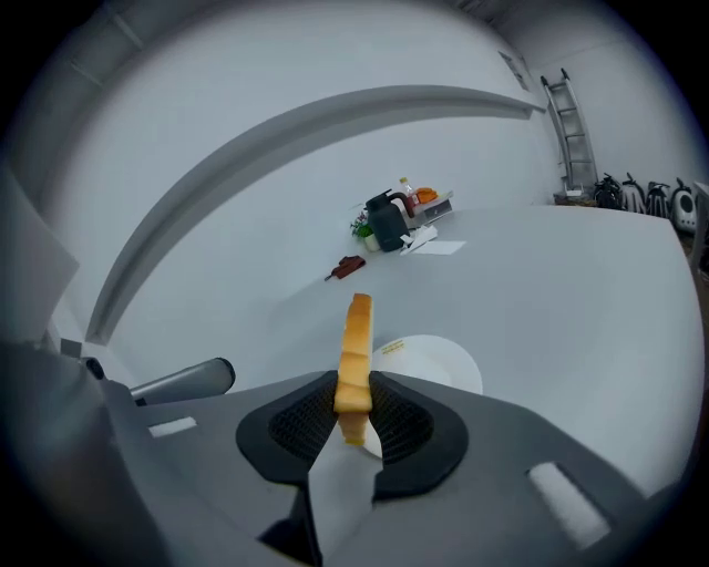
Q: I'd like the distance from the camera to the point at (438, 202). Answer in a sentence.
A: In this image, the depth of the point at (438, 202) is roughly 67.4 centimetres.
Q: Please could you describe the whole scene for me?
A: A wide fisheye view shows a gripper in front of a pale table, with a dark jug, some greenery and a few other small items grouped towards the back. The walls are white, and a ladder leans against the wall on the right beside several dark and light objects on the floor.
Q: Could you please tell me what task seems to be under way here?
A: The gripper seems to be handling a piece of food that looks like bread, near a table set with a few household items.
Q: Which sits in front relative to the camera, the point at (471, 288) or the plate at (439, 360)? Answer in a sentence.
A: Of the point at (471, 288) and the plate at (439, 360), the shallower in depth is the plate at (439, 360).
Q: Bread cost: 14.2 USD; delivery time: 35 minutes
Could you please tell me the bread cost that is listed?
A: The listed bread cost is 14.2 USD.
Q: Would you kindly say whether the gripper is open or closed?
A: The gripper appears to be mostly closed, with its jaws around a yellowish-brown item.
